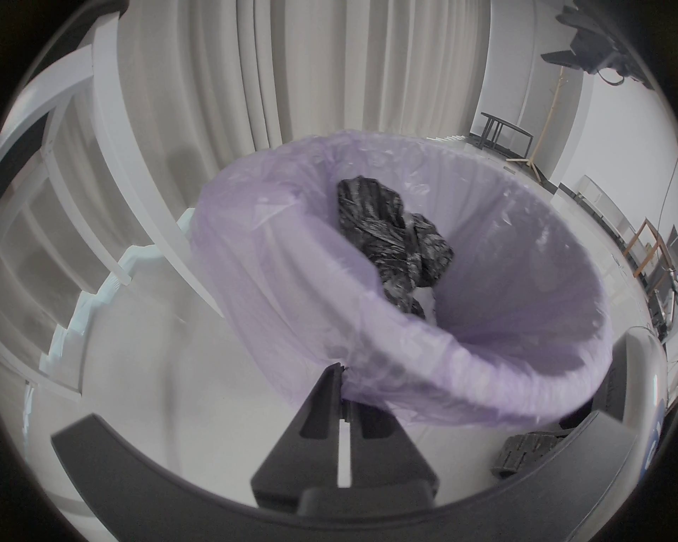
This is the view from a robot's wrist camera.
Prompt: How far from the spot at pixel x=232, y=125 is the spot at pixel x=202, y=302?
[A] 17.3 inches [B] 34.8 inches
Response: A

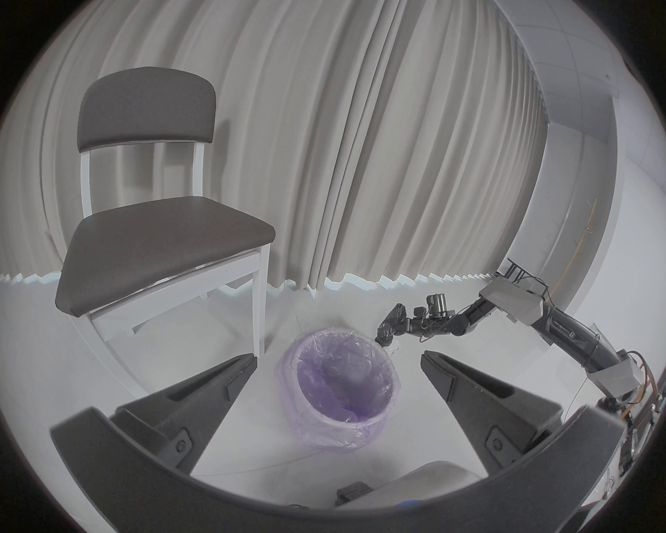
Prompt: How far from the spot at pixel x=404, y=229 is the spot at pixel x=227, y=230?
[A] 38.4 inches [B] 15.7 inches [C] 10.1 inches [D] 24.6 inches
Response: A

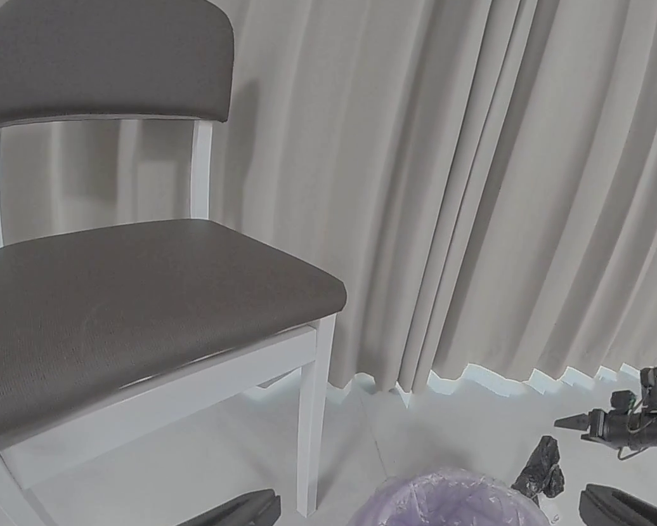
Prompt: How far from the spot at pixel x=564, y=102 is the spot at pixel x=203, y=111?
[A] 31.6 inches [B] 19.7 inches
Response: A

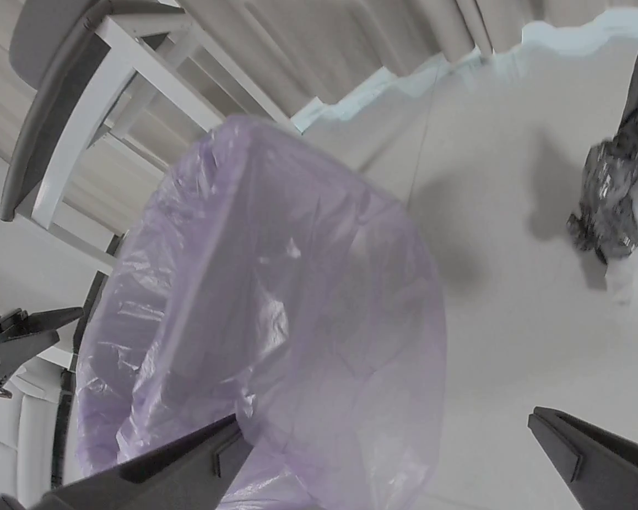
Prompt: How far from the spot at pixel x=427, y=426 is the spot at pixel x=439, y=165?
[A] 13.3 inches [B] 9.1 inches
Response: A

